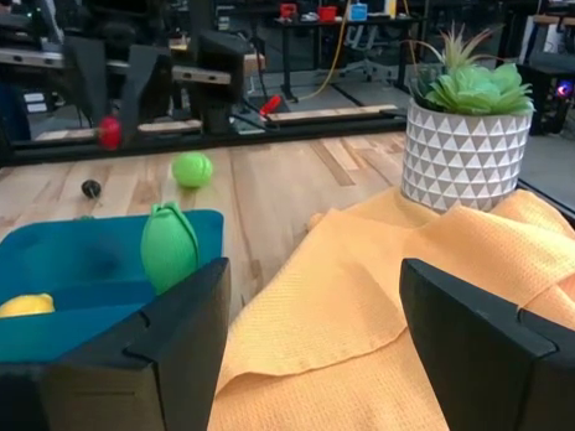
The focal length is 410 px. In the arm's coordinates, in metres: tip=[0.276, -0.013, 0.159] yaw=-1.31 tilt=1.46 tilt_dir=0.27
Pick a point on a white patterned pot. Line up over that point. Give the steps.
White patterned pot: pixel (465, 150)
Spot straight below the gripper: below the picture
Gap right in the picture: about 0.169 m
Gap up in the picture: about 0.310 m
Picture right, in the arm's axes = (cos(yaw), sin(yaw)) = (cos(-1.31), sin(-1.31)) = (0.258, -0.966)
Picture up, in the arm's axes = (-sin(yaw), cos(yaw)) = (0.966, 0.258)
Move = gap right * picture right + gap up * picture up = 0.169 * (0.258, -0.966) + 0.310 * (0.966, 0.258) = (0.343, -0.083) m
Target = tip + move = (0.276, -0.013) + (0.343, -0.083) = (0.619, -0.096) m
Distance to move = sqrt(0.343^2 + (-0.083)^2) = 0.353 m
Lined up before moving (within 0.02 m)? 0.353 >= 0.02, so no
